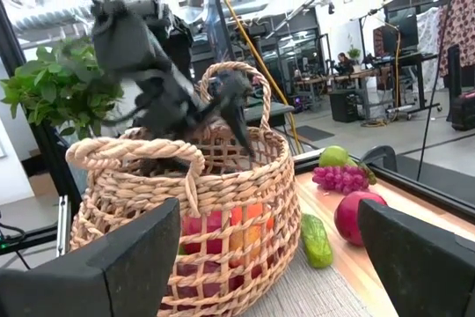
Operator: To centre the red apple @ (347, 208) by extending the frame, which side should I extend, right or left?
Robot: Right
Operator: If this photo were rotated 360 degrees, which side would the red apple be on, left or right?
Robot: Right
